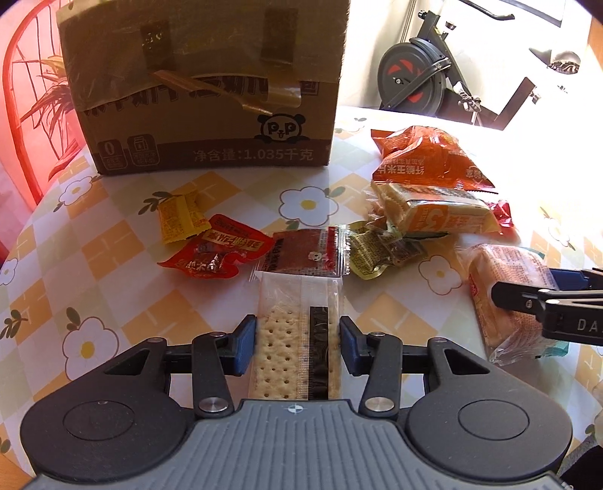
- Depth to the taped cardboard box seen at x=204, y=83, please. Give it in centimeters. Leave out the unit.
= 21.4
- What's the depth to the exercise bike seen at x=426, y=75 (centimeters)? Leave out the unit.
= 104.2
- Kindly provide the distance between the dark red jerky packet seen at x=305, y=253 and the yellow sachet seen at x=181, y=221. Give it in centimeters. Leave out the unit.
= 11.4
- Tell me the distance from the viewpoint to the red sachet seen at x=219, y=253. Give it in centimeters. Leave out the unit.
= 21.5
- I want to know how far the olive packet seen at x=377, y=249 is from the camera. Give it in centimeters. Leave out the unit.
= 22.4
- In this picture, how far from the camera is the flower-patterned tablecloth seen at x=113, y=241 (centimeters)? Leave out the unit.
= 22.7
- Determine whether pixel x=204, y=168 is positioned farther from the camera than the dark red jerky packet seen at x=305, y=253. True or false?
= true
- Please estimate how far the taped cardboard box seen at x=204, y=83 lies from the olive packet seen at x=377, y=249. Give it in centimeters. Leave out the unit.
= 21.4
